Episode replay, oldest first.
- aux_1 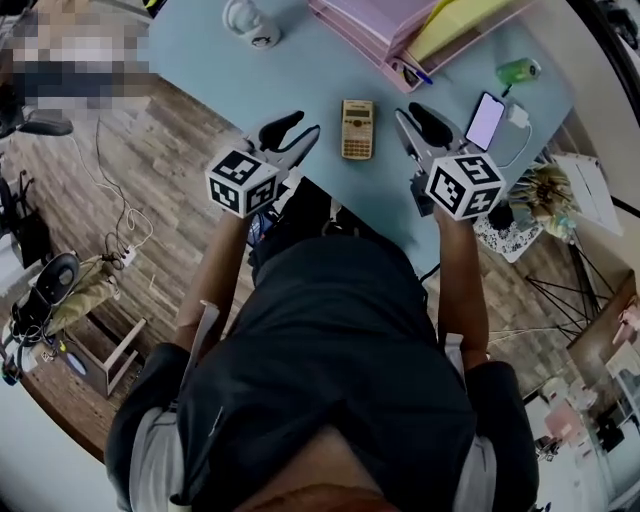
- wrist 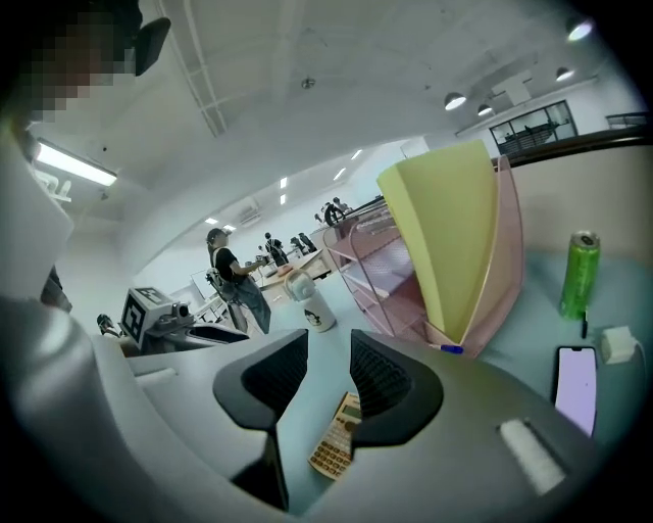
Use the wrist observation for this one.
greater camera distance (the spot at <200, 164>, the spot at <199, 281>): The spot at <199, 281>
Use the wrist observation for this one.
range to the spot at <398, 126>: 9.8 feet
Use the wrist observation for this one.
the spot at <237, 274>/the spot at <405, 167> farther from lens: The spot at <237, 274>
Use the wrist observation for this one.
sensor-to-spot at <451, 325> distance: 0.6 feet
